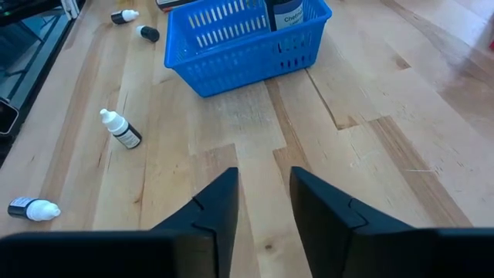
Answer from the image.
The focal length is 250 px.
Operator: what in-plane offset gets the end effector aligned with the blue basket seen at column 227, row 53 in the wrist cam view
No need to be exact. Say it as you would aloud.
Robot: Three centimetres left, then five centimetres up
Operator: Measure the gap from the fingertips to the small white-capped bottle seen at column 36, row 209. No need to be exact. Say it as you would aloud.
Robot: Twenty-three centimetres
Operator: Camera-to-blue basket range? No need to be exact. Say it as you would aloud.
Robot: Twenty-two centimetres
